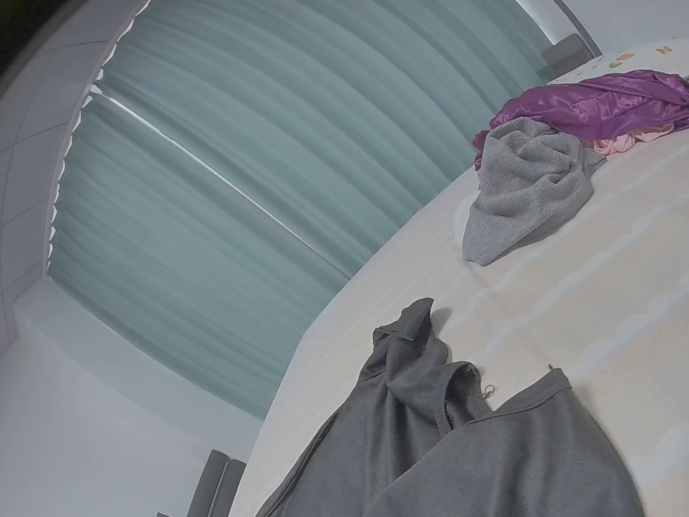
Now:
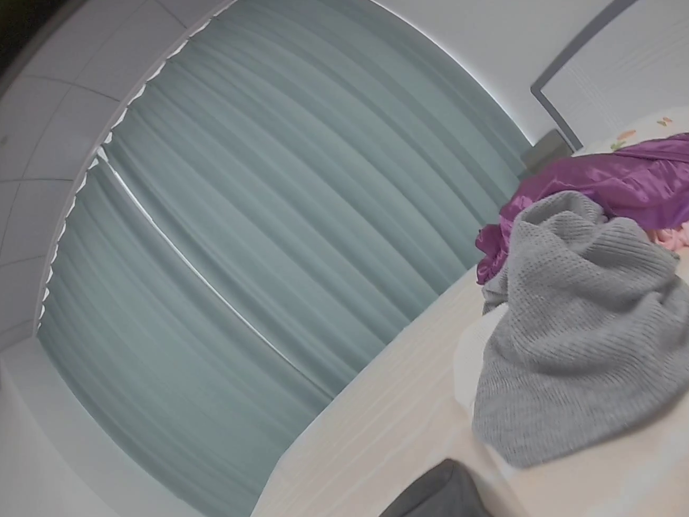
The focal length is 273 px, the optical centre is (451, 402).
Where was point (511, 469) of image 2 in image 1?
[480, 267]
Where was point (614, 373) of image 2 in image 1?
[524, 210]
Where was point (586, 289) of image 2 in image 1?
[518, 172]
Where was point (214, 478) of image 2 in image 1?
[239, 364]
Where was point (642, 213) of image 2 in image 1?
[584, 129]
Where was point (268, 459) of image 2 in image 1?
[290, 341]
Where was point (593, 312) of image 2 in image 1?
[523, 184]
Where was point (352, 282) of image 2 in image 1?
[367, 169]
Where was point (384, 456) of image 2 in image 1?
[406, 286]
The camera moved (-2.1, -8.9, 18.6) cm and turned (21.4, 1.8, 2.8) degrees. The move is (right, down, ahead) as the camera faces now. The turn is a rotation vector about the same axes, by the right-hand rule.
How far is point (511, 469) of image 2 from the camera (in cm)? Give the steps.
In image 1: (480, 267)
Lens distortion: too large to triangulate
Depth ≈ 18.1 cm
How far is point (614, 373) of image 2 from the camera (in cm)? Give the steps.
In image 1: (524, 210)
Lens distortion: too large to triangulate
Depth ≈ 12.6 cm
